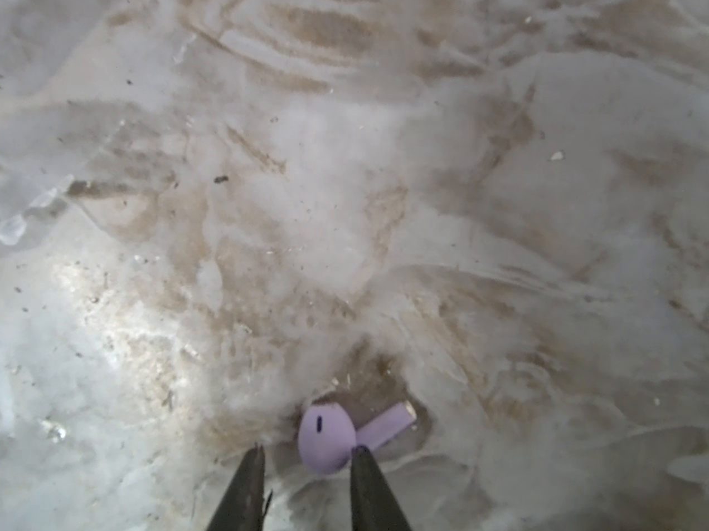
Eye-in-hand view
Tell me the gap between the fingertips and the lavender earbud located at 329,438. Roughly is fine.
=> 1 cm
